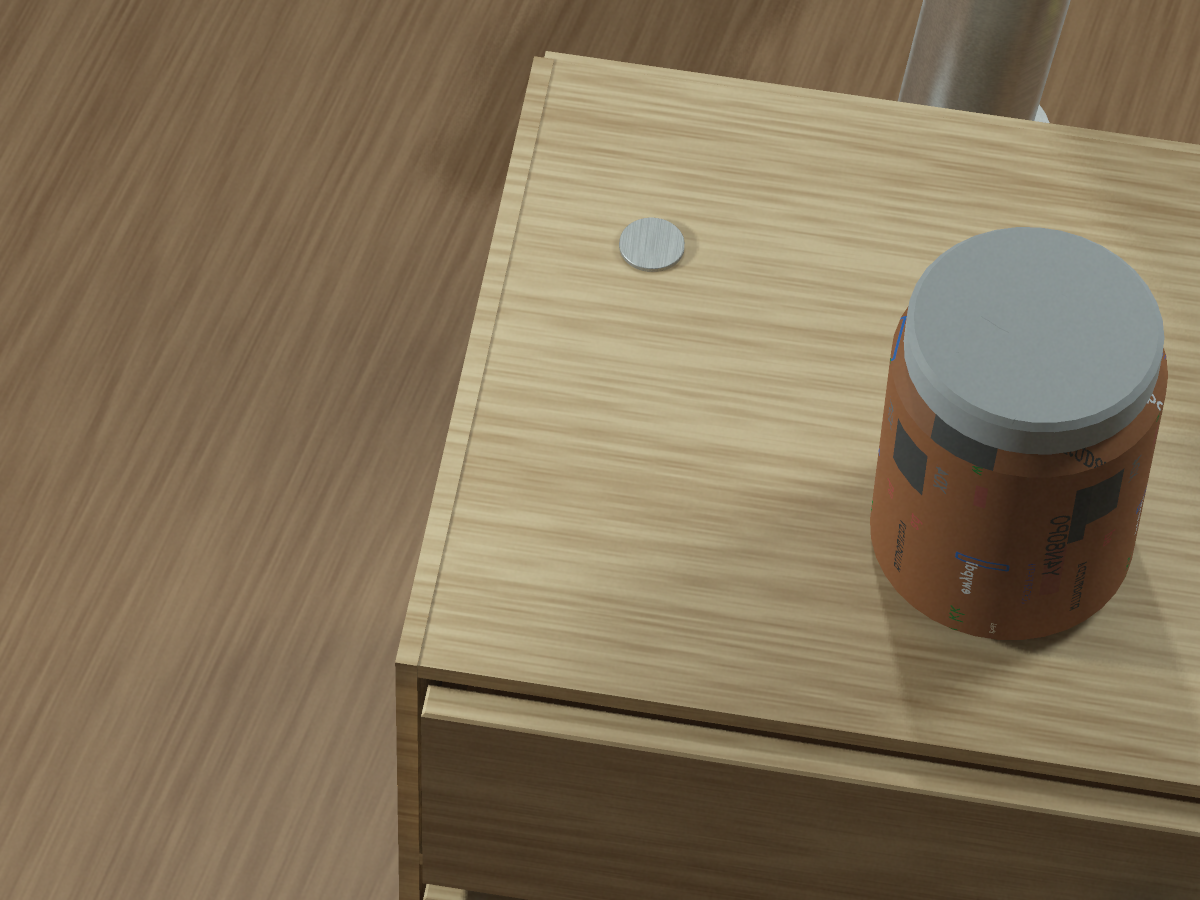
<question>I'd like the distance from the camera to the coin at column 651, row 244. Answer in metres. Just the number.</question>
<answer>1.55</answer>
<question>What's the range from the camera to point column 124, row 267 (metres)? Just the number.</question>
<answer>1.98</answer>
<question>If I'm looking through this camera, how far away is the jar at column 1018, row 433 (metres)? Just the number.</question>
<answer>1.38</answer>
